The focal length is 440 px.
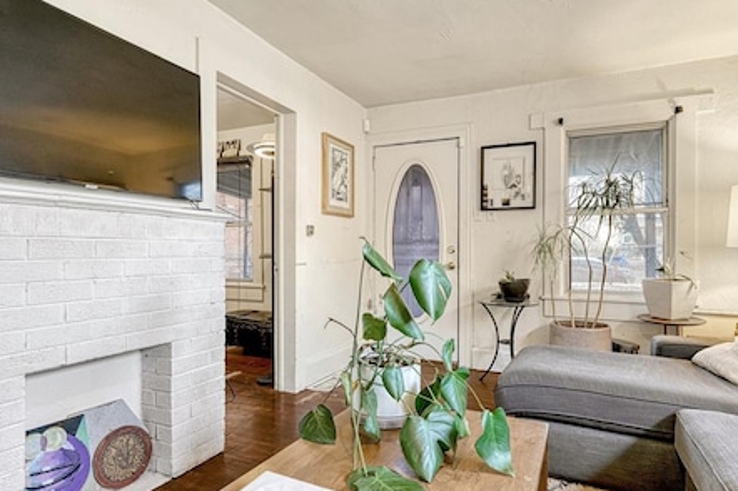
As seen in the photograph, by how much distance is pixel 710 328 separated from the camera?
2896 millimetres

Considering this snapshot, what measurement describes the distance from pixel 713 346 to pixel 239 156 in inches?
173

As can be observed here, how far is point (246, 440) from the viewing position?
7.77 feet

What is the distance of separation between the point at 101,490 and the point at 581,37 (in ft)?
11.3

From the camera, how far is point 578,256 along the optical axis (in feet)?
10.9

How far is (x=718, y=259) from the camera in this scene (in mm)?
2878

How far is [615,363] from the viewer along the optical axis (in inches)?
79.9

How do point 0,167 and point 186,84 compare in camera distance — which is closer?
point 0,167

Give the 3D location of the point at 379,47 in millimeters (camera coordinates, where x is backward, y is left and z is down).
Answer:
(-2855, -78, -1288)

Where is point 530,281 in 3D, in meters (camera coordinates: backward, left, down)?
(-3.42, -1.29, 0.29)

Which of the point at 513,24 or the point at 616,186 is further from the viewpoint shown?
the point at 616,186

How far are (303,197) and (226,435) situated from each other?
1.64m

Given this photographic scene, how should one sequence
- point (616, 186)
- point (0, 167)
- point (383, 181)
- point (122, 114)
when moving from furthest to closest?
point (383, 181), point (616, 186), point (122, 114), point (0, 167)

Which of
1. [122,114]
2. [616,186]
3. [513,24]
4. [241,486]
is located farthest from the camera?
[616,186]

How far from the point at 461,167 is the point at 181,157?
2.34m

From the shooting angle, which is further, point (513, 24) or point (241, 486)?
point (513, 24)

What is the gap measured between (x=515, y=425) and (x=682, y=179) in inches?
98.9

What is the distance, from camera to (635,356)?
2.15 m

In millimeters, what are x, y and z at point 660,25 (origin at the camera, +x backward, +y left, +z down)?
(-2506, -1717, -1288)

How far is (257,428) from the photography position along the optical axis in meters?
2.52

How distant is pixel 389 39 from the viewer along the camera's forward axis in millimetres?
2737

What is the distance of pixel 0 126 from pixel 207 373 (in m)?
1.29

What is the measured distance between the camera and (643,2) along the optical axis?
89.7 inches
